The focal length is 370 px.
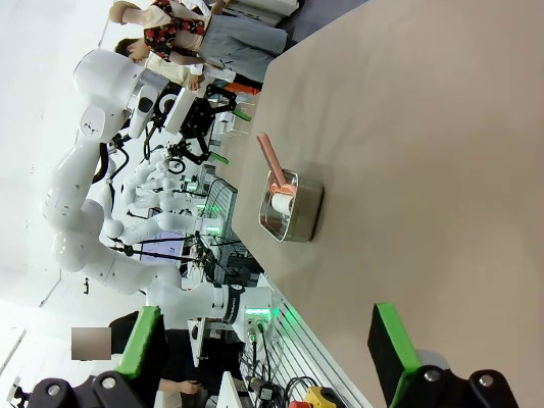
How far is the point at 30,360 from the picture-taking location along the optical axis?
9.060 ft

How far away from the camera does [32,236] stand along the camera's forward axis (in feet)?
12.564

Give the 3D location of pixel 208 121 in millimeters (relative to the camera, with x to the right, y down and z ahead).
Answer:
(-117, -153, 669)

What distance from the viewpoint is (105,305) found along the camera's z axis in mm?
3976

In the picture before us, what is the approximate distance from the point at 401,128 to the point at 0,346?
3.960 metres

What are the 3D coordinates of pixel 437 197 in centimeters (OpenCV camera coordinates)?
(18.3, -0.8, 38.2)

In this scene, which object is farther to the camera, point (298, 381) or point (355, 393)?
point (298, 381)

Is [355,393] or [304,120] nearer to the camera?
[355,393]

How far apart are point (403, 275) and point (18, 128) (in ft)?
15.484

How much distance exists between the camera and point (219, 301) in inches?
43.14

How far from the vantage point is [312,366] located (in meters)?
0.844

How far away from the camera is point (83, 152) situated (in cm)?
67.6

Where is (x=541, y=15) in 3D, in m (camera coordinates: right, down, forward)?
(0.262, -0.188, 0.258)

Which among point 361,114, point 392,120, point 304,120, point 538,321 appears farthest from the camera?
point 304,120

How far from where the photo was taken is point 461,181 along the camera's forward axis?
351 mm

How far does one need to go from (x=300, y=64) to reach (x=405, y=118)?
52.4cm

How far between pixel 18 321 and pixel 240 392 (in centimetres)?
348.6

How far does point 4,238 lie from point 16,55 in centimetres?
228.6

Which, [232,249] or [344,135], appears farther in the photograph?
[232,249]

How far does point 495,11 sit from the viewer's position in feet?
1.044

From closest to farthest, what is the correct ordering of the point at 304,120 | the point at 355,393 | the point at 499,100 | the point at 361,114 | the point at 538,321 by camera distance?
the point at 538,321
the point at 499,100
the point at 361,114
the point at 355,393
the point at 304,120

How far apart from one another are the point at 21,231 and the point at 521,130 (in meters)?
4.798

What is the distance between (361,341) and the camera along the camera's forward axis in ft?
1.489
